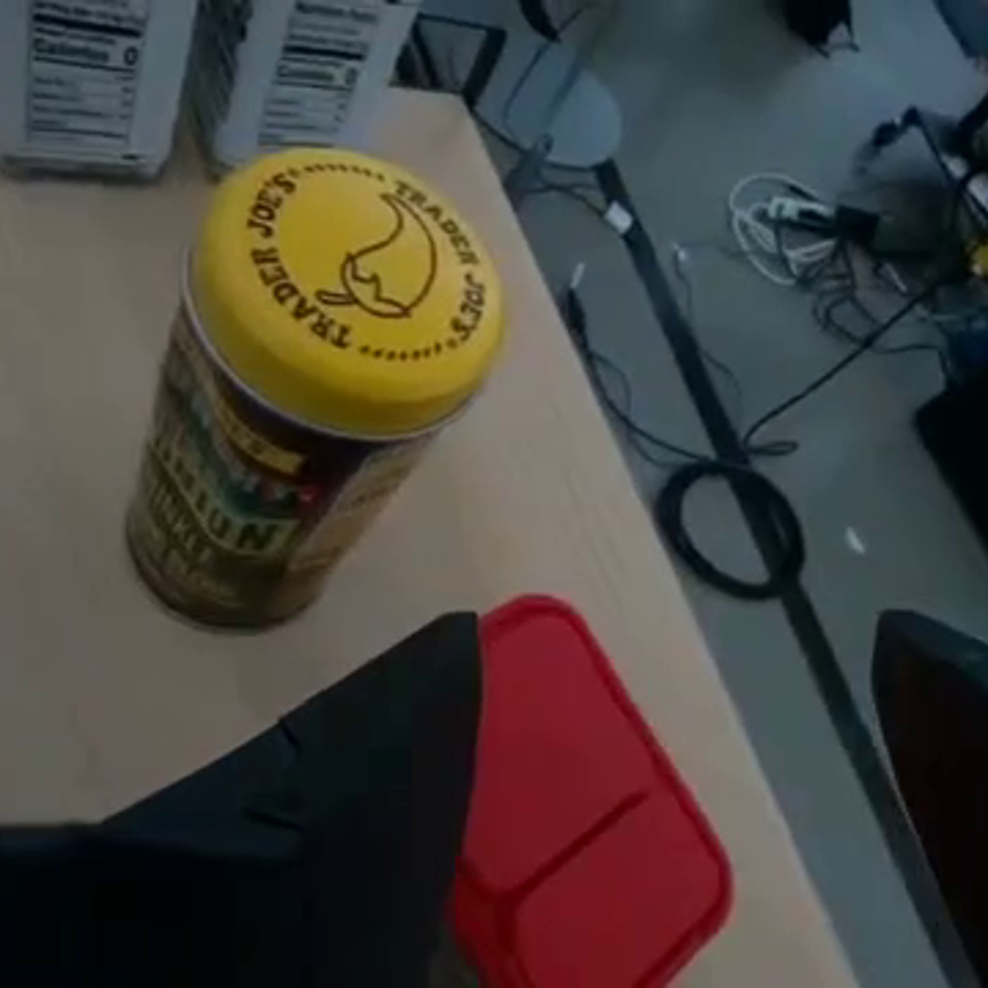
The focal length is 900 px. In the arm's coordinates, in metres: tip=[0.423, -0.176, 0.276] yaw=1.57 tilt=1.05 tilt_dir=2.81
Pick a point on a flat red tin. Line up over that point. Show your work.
Flat red tin: pixel (585, 821)
Going straight down, the gripper lands at: (515, 758)
Error right in the image ≈ 0.013 m
Error up in the image ≈ -0.007 m
Image right, in the arm's axes = (cos(yaw), sin(yaw)) = (cos(1.57), sin(1.57)) = (0.001, 1.000)
Image up, in the arm's axes = (-sin(yaw), cos(yaw)) = (-1.000, 0.001)
Move = error right × image right + error up × image up = 0.013 × (0.001, 1.000) + (-0.007) × (-1.000, 0.001) = (0.007, 0.013) m
New position = tip + move = (0.423, -0.176) + (0.007, 0.013) = (0.430, -0.163) m
Length of the move = √(0.007² + 0.013²) = 0.015 m
Lined up before moving (within 0.02 m)? 0.015 < 0.02, so yes
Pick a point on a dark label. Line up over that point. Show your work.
Dark label: pixel (242, 478)
Going straight down, the gripper lands at: (515, 758)
Error right in the image ≈ -0.051 m
Error up in the image ≈ 0.041 m
Image right, in the arm's axes = (cos(yaw), sin(yaw)) = (cos(1.57), sin(1.57)) = (0.001, 1.000)
Image up, in the arm's axes = (-sin(yaw), cos(yaw)) = (-1.000, 0.001)
Move = error right × image right + error up × image up = -0.051 × (0.001, 1.000) + 0.041 × (-1.000, 0.001) = (-0.041, -0.051) m
New position = tip + move = (0.423, -0.176) + (-0.041, -0.051) = (0.382, -0.227) m
Length of the move = √((-0.041)² + (-0.051)²) = 0.065 m
Lined up before moving (within 0.02 m)? 0.065 ≥ 0.02, so no
